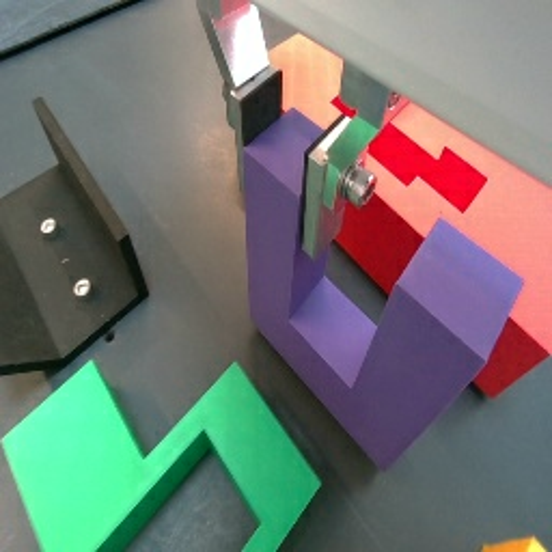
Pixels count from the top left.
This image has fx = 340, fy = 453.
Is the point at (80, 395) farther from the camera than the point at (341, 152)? Yes.
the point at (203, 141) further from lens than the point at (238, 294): Yes.
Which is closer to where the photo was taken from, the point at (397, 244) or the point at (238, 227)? Going with the point at (397, 244).
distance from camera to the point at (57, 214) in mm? Looks like 238 mm.
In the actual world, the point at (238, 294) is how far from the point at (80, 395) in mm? 101 mm
